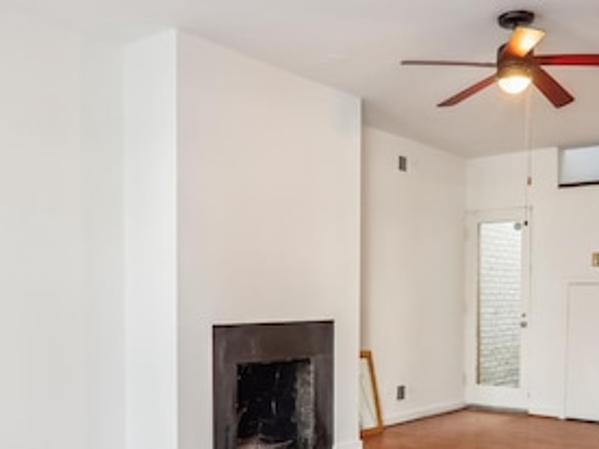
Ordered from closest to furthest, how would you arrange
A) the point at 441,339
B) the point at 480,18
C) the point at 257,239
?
the point at 480,18 < the point at 257,239 < the point at 441,339

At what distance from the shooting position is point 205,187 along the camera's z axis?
15.0ft

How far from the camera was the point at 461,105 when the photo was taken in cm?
571

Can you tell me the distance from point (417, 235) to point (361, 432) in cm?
212

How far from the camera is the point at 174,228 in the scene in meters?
4.38

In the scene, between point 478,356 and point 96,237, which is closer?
point 96,237

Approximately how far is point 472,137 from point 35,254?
171 inches

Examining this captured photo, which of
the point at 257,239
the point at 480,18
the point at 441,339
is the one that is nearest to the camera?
the point at 480,18

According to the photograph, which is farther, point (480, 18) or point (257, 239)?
point (257, 239)

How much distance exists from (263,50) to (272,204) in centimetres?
105

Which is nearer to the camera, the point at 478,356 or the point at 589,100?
the point at 589,100

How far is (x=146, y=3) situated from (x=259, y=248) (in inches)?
68.2

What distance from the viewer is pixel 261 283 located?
16.1ft

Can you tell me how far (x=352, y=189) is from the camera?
18.6ft

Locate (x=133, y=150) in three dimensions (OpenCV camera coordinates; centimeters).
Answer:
(-108, -47, 468)

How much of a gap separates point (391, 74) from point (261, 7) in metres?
1.36

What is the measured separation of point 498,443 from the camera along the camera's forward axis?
568 cm

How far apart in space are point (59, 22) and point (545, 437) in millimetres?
5097

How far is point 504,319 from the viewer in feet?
24.2

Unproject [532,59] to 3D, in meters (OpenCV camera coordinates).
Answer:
(1.32, -0.92, 3.84)

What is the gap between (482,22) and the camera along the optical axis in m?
4.08

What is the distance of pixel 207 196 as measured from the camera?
180 inches

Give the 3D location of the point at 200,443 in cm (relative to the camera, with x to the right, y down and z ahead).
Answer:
(-64, 144, 440)
